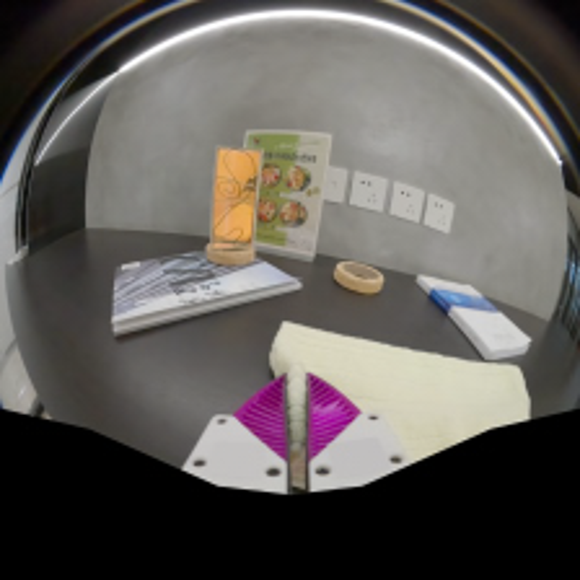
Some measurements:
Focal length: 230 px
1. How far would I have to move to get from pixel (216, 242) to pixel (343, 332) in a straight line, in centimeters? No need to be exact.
about 28 cm
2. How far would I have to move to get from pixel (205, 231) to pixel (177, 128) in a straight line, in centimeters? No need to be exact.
about 37 cm
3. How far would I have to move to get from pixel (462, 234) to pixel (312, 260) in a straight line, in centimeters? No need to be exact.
about 44 cm
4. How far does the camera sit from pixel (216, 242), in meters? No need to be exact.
about 0.41 m
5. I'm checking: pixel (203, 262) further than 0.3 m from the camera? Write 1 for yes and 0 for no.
1
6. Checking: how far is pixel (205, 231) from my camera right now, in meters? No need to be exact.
about 0.63 m
